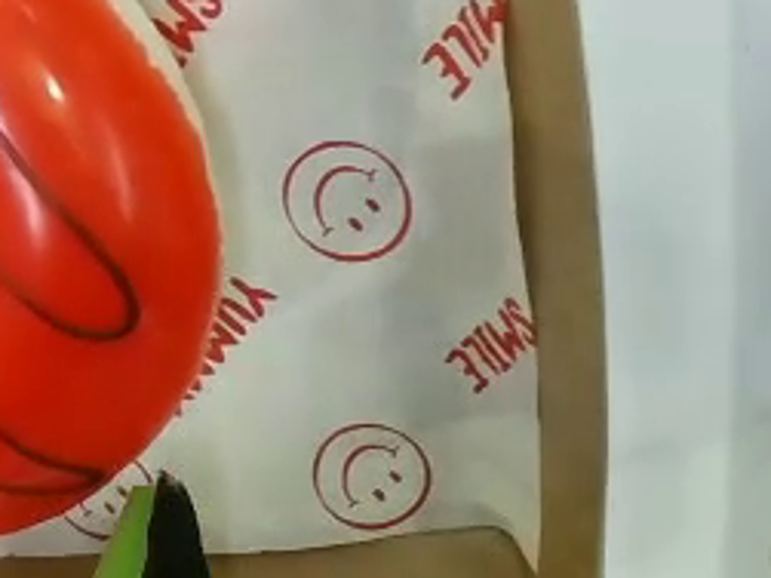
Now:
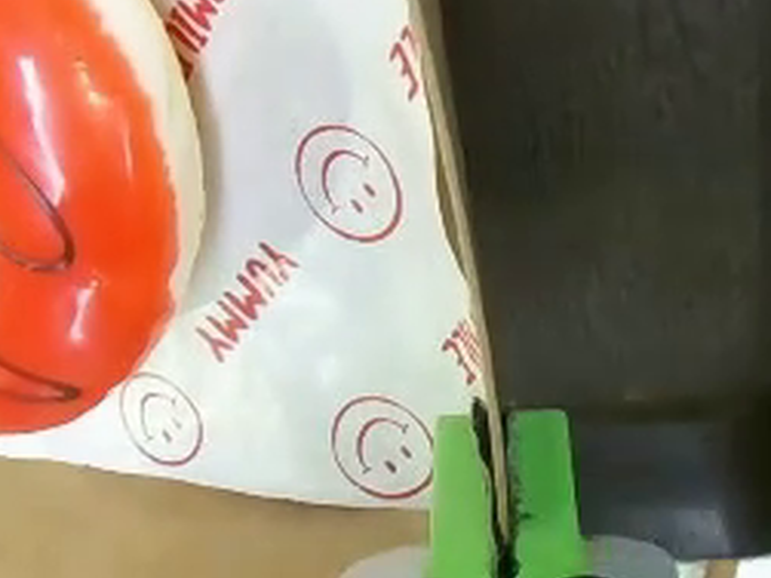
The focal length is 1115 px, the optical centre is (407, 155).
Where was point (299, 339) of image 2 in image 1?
moved
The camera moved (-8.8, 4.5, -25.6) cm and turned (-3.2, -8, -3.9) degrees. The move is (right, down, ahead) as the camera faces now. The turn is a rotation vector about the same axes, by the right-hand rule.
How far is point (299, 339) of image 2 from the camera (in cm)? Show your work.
In image 1: it moved, so can't triangulate
Estimated depth ≈ 16.6 cm
